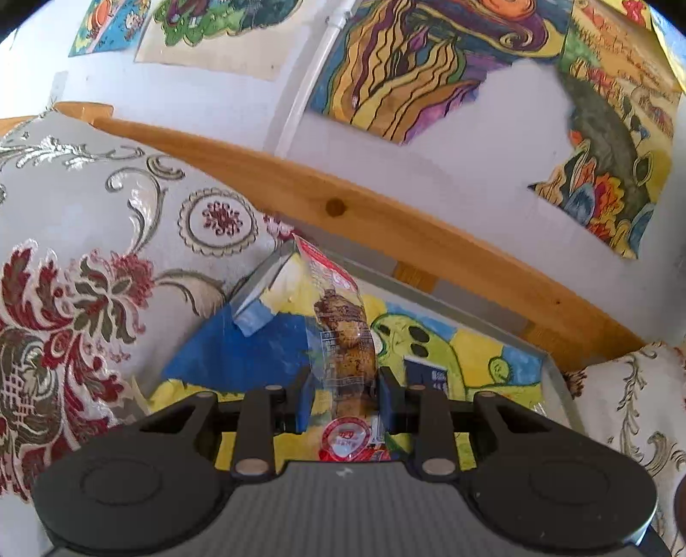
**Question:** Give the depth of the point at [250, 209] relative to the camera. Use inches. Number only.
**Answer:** 10.8

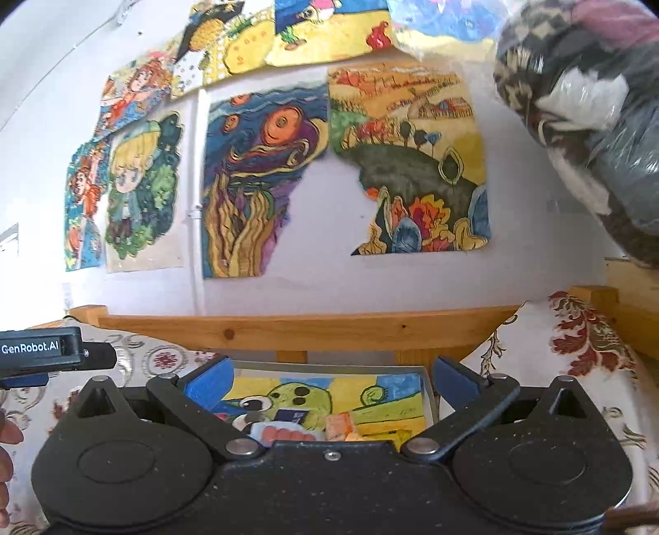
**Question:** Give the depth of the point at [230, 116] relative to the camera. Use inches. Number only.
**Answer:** 20.6

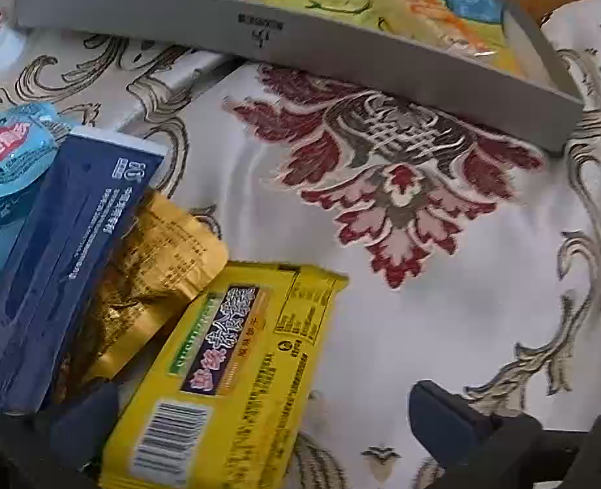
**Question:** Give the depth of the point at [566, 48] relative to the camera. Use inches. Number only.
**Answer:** 11.5

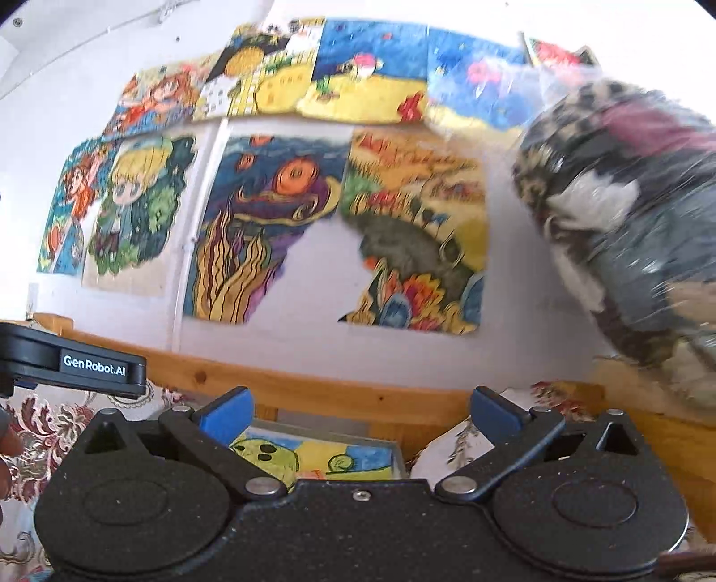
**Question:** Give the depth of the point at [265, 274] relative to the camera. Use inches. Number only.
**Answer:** 21.9

